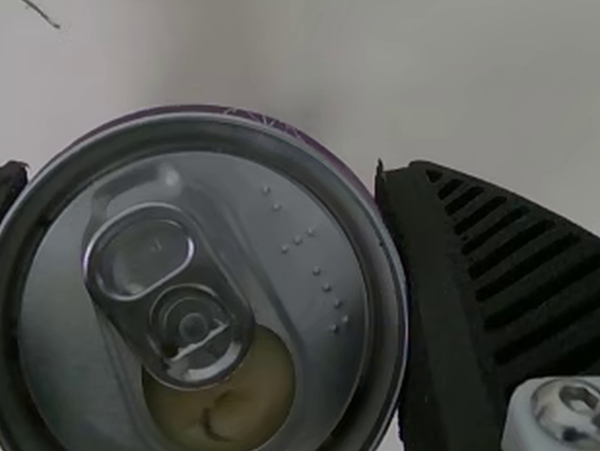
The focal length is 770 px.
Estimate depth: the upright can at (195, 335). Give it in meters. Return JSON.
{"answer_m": 0.093}

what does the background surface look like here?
It's a plain, pale grey or off-white surface.

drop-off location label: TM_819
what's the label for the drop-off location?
TM_819

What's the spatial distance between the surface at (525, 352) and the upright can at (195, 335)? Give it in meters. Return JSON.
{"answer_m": 0.037}

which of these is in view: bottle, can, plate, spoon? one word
Can

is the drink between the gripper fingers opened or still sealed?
It's open, with liquid visible through the mouth hole.

